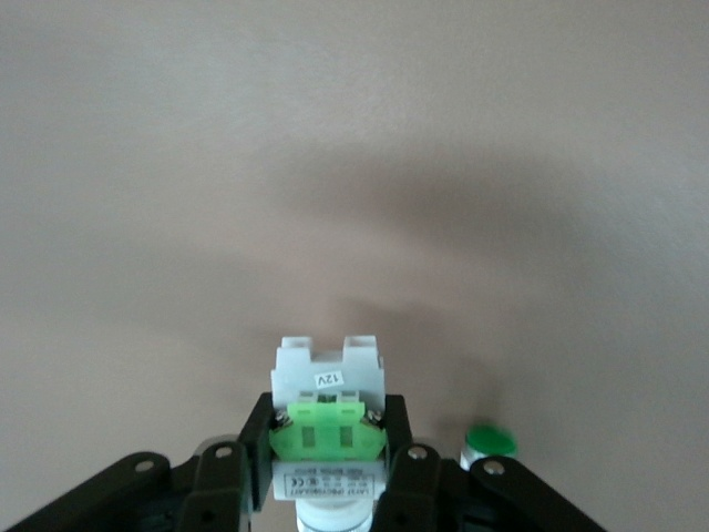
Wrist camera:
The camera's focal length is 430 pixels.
In this picture, how far from the camera is the red button at column 328, row 428?
Answer: 136 mm.
In this picture, how far from the camera is the spot at pixel column 568, row 142?
Answer: 191 mm.
In this picture, how far from the camera is the spot at pixel column 638, row 91?
Answer: 183 mm.
In this picture, how far from the camera is the spot at pixel column 404, row 43?
Answer: 186 mm.
In this picture, how far from the camera is the spot at pixel column 49, row 195?
Answer: 218 mm.
In this picture, how far from the camera is the spot at pixel column 51, row 385?
Answer: 249 mm.
